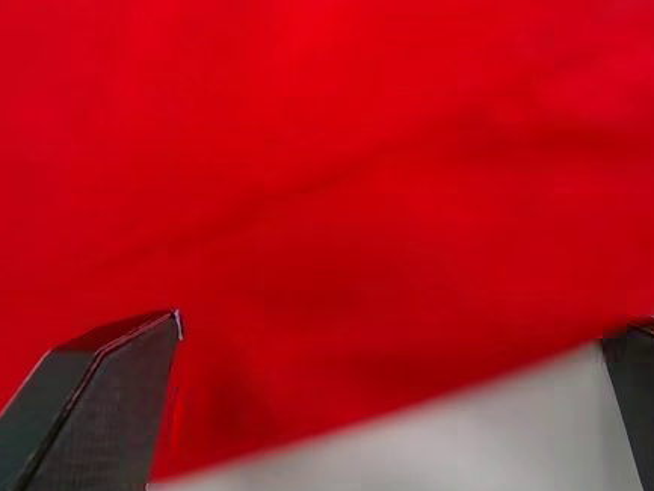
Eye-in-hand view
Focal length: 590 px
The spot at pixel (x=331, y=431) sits 0.106m from the camera.
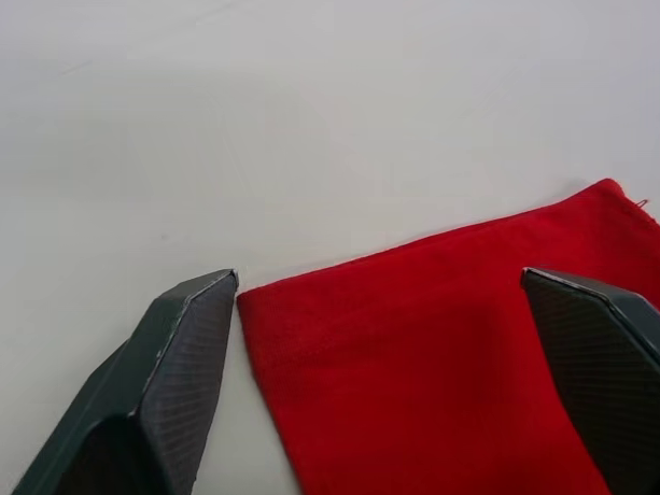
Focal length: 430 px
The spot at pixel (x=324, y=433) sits 0.089m from the camera.
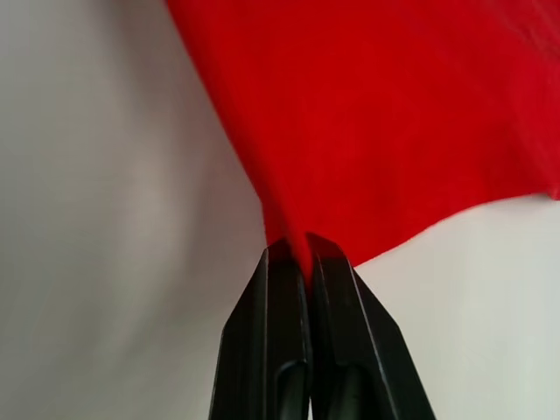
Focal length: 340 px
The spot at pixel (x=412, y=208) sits 0.133m from the camera.
